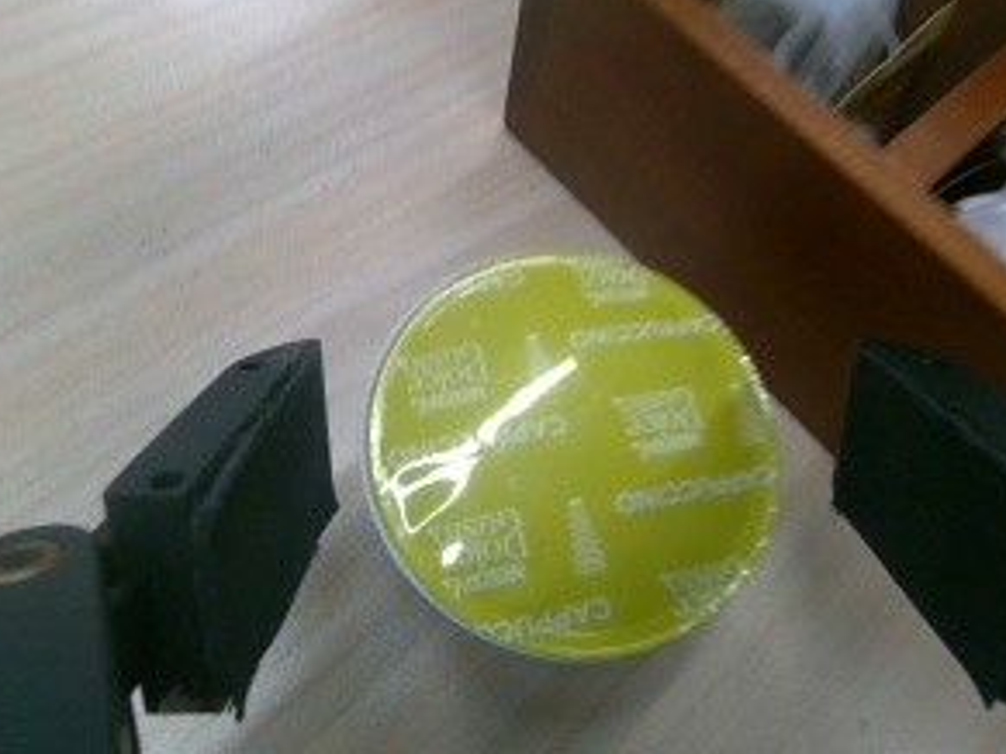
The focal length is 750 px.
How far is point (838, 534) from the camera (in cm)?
13.5
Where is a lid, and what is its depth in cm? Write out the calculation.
Pixel: (568, 430)
Edges: (368, 456), (776, 456)
Apparent size = 776 − 368 = 408 px
Real size ≈ 4.7 cm
Depth = focal length × real size / apparent size = 750 × 4.7 / 408 = 8.6 cm
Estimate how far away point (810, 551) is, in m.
0.133
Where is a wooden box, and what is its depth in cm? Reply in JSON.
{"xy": [783, 209], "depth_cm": 11.2}
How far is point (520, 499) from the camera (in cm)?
8.2
